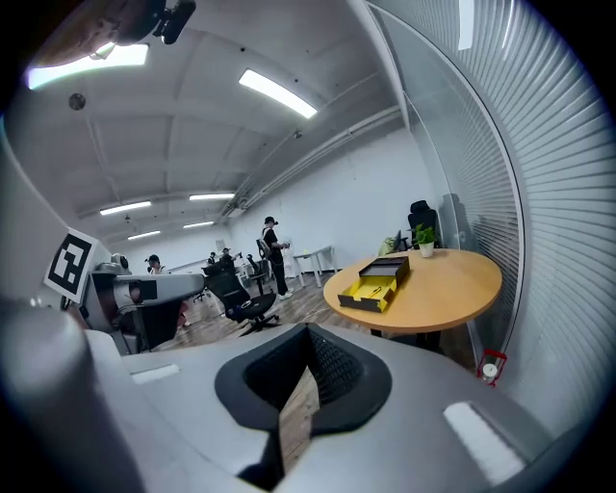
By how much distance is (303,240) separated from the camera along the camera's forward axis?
419.9 centimetres

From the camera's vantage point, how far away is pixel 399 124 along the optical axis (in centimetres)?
201.2

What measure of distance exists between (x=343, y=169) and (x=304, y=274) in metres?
3.067

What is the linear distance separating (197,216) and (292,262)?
4.604 metres

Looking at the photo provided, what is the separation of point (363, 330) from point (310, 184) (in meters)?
3.452

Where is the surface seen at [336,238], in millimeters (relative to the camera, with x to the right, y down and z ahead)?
(694, -217, 3535)

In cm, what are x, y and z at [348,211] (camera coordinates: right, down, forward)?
(92.1, -81.1, 317.3)

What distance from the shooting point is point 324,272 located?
3991 mm

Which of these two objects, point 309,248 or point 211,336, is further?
point 309,248

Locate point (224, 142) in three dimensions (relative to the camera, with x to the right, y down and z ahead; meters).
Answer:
(-1.955, -2.464, 2.687)

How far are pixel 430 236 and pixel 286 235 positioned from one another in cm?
408.8

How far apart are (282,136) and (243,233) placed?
459.7cm

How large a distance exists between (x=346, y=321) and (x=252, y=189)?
16.550 ft

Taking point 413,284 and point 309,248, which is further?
point 309,248

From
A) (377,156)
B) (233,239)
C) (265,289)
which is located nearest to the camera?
(377,156)

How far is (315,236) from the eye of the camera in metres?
3.919

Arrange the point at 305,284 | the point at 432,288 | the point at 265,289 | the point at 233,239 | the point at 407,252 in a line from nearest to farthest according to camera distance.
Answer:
the point at 432,288 → the point at 407,252 → the point at 305,284 → the point at 265,289 → the point at 233,239

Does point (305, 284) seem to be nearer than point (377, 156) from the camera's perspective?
No

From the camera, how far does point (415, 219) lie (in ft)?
7.244

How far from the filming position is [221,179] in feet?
13.266

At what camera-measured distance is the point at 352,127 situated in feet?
6.900

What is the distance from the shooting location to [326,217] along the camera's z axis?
356.8 centimetres

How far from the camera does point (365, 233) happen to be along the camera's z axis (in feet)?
10.029
